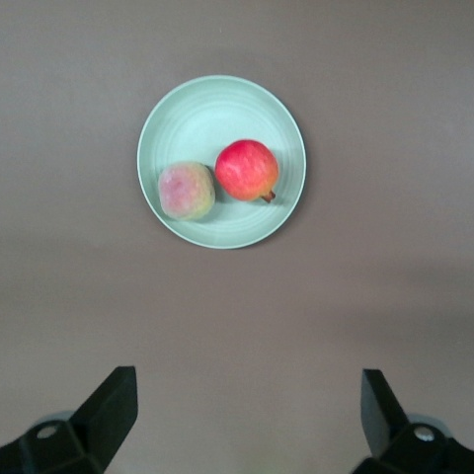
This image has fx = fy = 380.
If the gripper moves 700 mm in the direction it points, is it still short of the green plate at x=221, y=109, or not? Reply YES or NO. NO
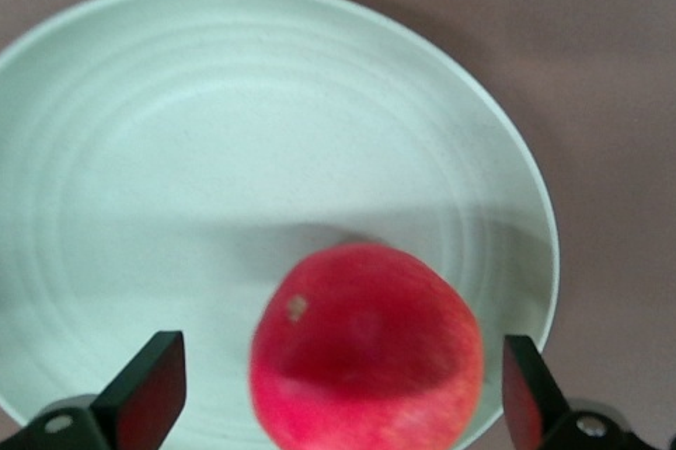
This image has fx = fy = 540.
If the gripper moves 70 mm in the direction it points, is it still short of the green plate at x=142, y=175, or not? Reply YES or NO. NO
